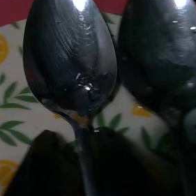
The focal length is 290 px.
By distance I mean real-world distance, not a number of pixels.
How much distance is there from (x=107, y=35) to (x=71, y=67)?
0.021m

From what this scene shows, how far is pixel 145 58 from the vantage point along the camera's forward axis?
0.115 metres

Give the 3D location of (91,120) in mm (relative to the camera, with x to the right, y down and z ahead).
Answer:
(-2, 8, 105)

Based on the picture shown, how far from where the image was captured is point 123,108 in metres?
0.117

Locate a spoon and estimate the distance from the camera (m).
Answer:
(70, 53), 0.103 m

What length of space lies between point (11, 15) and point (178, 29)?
0.075m

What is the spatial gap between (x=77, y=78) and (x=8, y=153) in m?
0.039

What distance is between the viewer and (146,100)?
116mm

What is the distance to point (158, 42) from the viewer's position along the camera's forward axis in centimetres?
11.5

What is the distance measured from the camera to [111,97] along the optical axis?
0.117 metres

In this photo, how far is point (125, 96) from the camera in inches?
4.64

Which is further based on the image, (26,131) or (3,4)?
(3,4)

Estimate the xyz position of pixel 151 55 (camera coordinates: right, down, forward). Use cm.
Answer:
(2.1, -1.7, 11.5)

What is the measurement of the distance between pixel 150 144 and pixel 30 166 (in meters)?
0.050

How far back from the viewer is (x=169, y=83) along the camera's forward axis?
0.113 m

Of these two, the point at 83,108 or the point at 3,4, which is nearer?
the point at 83,108

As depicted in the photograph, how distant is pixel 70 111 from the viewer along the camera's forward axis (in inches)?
4.04
